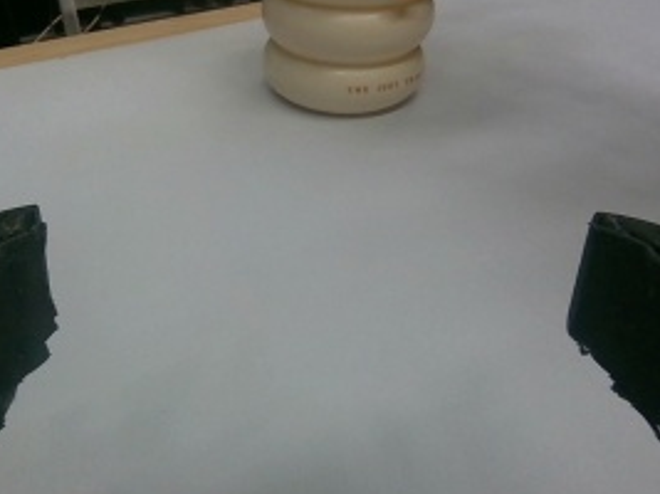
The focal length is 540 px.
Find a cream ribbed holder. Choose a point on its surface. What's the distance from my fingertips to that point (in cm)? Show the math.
Where the fingertips would meet: pixel (305, 245), depth: about 11.4 cm
Cream ribbed holder: pixel (349, 3), depth: about 28.2 cm
Forward = object depth - fingertip depth = 28.2 - 11.4 = 16.8 cm
Right of the fingertips: about 3.8 cm
Down from the fingertips: about -11.6 cm
Distance = sqrt(forward^2 + right^2 + down^2) = sqrt(16.8^2 + 3.8^2 + (-11.6)^2) = 20.8 cm
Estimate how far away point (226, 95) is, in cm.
35.3
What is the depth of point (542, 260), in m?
0.229
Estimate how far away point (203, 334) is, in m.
0.201
